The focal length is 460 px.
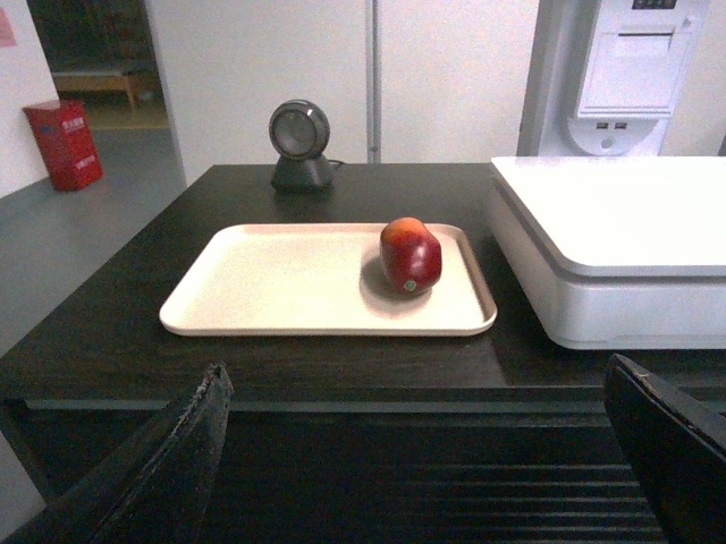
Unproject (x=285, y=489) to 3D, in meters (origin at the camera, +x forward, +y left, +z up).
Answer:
(0.382, 0.075, -0.176)

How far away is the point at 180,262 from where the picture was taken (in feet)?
1.715

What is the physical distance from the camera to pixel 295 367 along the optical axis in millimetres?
365

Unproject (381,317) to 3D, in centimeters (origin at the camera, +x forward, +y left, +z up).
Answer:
(41.7, -0.6, -3.4)

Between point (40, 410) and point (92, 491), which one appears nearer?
point (92, 491)

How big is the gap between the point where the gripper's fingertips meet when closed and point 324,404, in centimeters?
26.8

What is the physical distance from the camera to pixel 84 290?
0.467 m

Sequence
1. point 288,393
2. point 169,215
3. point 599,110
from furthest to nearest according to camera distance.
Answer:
point 169,215 → point 599,110 → point 288,393

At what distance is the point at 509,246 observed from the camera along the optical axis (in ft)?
1.531

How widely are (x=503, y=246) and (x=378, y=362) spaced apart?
0.210 m

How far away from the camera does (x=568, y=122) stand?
0.602 meters

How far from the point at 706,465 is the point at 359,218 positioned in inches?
22.57

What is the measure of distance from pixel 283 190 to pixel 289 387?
445 millimetres

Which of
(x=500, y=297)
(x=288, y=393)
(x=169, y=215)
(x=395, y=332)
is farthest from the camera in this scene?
(x=169, y=215)

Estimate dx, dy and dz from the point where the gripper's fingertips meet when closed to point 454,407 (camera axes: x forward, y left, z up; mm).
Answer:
(262, -55, -78)

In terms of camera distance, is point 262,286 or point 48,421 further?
point 262,286

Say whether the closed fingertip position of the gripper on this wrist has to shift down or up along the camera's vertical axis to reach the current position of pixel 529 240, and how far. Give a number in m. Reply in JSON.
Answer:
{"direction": "up", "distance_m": 0.058}

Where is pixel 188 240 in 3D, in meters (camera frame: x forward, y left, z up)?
(0.572, 0.234, 0.051)

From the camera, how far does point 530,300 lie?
40.7 centimetres

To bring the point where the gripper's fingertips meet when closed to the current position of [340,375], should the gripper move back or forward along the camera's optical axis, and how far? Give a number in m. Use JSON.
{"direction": "forward", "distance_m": 0.256}

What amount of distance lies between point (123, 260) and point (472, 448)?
434mm

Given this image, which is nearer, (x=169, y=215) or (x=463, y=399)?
(x=463, y=399)

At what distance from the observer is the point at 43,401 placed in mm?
363

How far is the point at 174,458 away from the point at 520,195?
0.421m

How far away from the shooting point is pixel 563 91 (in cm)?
59.3

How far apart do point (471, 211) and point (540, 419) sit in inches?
14.01

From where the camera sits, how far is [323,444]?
0.362 m
